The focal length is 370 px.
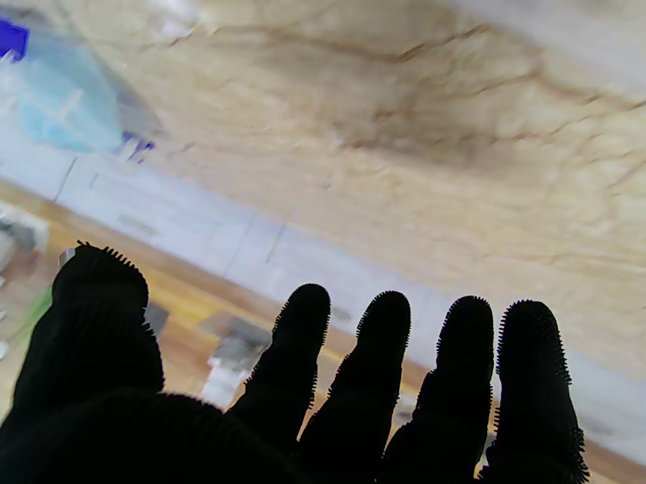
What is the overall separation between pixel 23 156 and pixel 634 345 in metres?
0.96

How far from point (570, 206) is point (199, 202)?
0.54 metres

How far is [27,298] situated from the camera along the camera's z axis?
0.59 meters

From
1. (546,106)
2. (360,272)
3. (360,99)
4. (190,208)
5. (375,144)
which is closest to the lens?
(546,106)

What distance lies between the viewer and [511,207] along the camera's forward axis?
9.42 inches

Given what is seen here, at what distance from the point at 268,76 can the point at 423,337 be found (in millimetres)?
412

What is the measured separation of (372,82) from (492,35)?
0.07 m

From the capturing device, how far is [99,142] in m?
0.33

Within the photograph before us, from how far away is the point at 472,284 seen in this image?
42.2cm

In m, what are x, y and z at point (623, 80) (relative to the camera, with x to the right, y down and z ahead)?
(0.109, -0.058, 0.131)

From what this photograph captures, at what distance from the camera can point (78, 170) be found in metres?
0.66

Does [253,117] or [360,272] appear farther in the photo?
[360,272]

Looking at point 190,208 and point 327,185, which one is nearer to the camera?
point 327,185

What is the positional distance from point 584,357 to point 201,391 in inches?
20.65

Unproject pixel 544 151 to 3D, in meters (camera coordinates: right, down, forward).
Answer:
(0.109, -0.045, 0.181)

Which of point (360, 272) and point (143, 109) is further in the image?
point (360, 272)

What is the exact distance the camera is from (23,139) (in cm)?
68.8

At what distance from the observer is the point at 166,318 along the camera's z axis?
556mm

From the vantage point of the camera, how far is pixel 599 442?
45.5cm

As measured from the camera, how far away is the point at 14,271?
2.031ft

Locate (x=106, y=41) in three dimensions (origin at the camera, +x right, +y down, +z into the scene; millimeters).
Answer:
(-164, -152, 286)

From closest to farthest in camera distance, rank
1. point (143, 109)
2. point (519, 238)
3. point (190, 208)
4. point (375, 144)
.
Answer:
point (375, 144), point (519, 238), point (143, 109), point (190, 208)

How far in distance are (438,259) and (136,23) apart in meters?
0.33
